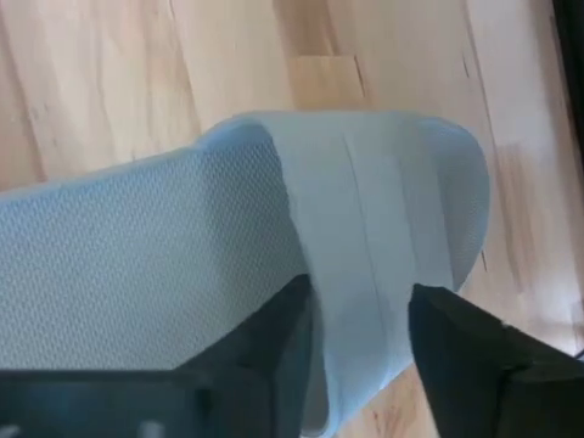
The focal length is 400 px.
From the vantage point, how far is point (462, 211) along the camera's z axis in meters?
0.156

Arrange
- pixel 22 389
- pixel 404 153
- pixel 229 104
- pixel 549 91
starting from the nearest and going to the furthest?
pixel 22 389, pixel 404 153, pixel 229 104, pixel 549 91

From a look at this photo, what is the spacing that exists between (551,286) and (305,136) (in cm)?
21.3

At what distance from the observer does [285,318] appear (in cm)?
7.7

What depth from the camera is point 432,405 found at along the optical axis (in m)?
0.083

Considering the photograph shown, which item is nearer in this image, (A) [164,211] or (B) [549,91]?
(A) [164,211]

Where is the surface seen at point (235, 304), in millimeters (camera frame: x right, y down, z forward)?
(-18, 28, 132)

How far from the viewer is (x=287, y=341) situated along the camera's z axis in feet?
0.222

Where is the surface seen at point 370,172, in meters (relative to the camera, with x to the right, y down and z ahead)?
(0.024, -0.014, 0.119)

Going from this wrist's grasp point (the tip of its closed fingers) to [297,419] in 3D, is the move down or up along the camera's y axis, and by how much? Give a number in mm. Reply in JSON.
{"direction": "down", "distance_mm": 21}

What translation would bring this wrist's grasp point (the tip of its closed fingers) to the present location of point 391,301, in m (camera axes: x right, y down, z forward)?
(0.011, 0.006, 0.010)

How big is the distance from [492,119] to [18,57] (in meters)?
0.222

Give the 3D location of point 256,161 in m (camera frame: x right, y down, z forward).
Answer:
(-0.011, -0.019, 0.129)

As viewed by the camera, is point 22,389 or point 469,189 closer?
point 22,389

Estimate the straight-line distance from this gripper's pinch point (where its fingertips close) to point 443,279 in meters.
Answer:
0.044

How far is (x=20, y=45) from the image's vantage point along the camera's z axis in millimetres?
132

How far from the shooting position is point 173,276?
12.5 cm

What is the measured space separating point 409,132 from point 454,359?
0.276 feet

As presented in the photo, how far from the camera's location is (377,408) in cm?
17.7

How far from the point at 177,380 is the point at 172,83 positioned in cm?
13.5

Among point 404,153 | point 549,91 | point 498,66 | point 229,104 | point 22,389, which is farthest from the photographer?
point 549,91

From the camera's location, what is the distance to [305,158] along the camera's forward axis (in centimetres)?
10.8

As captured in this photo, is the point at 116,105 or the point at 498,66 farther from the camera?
the point at 498,66

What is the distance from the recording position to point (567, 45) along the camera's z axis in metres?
0.260

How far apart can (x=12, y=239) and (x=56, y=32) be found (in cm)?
7.3

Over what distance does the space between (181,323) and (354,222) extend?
6.3 centimetres

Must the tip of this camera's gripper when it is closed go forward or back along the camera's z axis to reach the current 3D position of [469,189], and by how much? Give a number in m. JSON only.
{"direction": "forward", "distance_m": 0.051}
